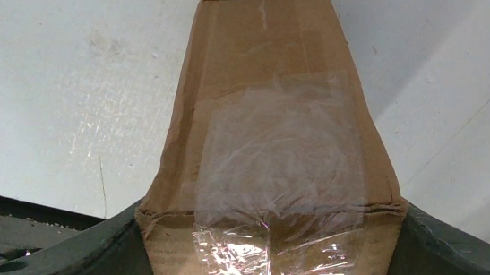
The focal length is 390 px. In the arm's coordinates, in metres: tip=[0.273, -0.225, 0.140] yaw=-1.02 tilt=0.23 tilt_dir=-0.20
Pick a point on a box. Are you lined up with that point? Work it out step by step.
Box: at (273, 208)
Spot straight below the gripper: (274, 194)
Error right in the picture ≈ -0.004 m
Error up in the picture ≈ 0.030 m, ignoring height (the point only appears below the landing spot because of the viewpoint)
Picture right, in the arm's axes = (cos(yaw), sin(yaw)) = (cos(-1.02), sin(-1.02)) = (0.523, -0.852)
Picture up, in the arm's axes = (-sin(yaw), cos(yaw)) = (0.852, 0.523)
Move = error right × picture right + error up × picture up = -0.004 × (0.523, -0.852) + 0.030 × (0.852, 0.523) = (0.023, 0.019) m
Target = tip + move = (0.273, -0.225) + (0.023, 0.019) = (0.296, -0.206) m
Distance to move = √(0.023² + 0.019²) = 0.030 m
Lined up (within 0.02 m)? 0.030 ≥ 0.02, so no
